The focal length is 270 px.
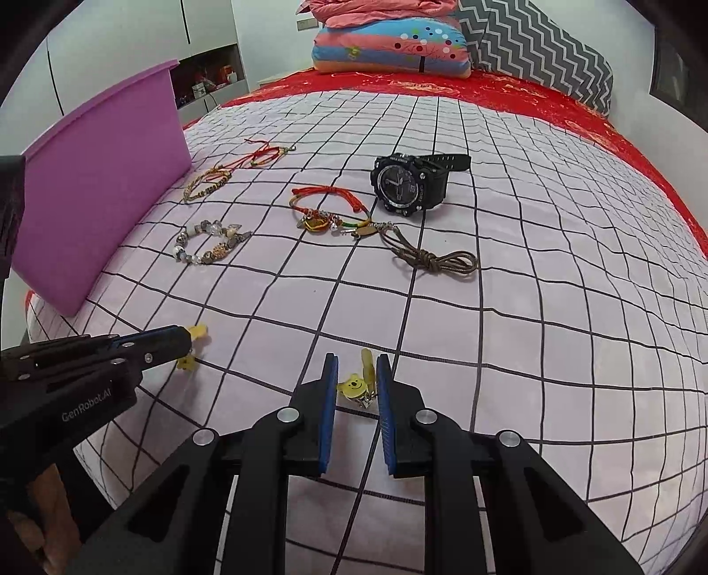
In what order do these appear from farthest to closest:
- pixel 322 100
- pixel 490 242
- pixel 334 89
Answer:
pixel 334 89 → pixel 322 100 → pixel 490 242

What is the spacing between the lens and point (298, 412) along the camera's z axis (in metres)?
0.078

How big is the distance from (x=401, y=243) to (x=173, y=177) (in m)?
0.351

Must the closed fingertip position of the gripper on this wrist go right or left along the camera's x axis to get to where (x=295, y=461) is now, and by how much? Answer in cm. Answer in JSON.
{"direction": "left", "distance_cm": 1.7}

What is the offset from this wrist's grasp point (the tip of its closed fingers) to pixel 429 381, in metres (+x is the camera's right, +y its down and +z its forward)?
(0.038, 0.007, 0.008)

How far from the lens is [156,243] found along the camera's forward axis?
22.7 cm

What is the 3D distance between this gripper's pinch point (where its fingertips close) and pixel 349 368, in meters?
0.017

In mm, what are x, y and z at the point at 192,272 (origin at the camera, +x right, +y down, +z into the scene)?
(-139, -24, 201)

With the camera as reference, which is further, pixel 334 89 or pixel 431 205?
pixel 334 89

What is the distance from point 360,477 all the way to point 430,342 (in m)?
0.083

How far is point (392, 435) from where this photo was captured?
0.072m

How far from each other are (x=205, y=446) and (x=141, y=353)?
0.084 m

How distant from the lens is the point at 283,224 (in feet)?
0.747

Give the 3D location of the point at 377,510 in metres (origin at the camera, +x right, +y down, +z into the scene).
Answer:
(0.010, 0.100, 0.101)

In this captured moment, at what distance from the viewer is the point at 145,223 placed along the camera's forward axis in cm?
25.3

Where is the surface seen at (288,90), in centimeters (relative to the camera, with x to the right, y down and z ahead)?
(-21.5, -67.5, 65.9)

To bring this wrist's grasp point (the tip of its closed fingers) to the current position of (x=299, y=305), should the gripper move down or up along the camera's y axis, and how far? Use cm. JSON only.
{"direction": "up", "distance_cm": 3.4}

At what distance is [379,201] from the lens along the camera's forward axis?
24.3 cm

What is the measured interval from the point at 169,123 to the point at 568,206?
0.528 m

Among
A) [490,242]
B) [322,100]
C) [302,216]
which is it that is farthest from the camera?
[322,100]

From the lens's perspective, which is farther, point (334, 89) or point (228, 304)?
point (334, 89)

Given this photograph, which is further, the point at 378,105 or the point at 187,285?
the point at 378,105

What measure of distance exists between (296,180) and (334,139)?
0.393 ft

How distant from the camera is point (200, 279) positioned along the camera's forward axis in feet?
0.643

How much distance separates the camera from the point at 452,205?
0.761ft

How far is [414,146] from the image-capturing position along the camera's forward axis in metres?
0.307
